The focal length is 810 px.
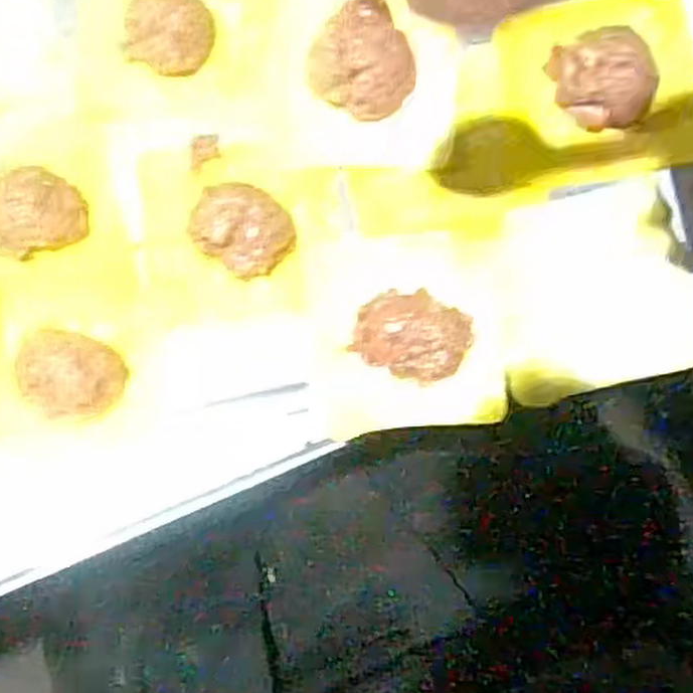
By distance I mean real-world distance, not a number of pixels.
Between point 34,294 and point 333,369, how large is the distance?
0.12m

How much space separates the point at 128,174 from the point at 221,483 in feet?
0.42

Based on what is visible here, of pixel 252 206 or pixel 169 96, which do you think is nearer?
pixel 252 206

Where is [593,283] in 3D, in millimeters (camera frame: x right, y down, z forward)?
(93, -21, 329)

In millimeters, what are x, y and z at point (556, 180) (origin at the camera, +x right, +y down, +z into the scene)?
(80, -61, 344)

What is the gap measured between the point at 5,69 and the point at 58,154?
1.61 inches

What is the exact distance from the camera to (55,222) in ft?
1.05

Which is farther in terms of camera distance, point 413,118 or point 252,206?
point 413,118

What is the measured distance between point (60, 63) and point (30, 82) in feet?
0.05

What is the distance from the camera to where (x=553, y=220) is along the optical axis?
33.8 cm

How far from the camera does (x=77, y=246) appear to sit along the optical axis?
32.7cm

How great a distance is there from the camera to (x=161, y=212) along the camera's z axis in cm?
33.4

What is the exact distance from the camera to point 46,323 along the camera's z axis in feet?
1.03

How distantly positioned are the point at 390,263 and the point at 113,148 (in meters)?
0.12

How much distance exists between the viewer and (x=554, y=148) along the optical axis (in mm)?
346

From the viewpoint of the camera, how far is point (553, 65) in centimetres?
35.4

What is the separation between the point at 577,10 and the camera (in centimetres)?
35.5

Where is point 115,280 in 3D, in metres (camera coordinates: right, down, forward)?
(-0.092, -0.024, 0.324)

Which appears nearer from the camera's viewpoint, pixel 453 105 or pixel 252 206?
pixel 252 206

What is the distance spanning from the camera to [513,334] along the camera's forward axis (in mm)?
320

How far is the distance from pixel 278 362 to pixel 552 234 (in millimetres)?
117
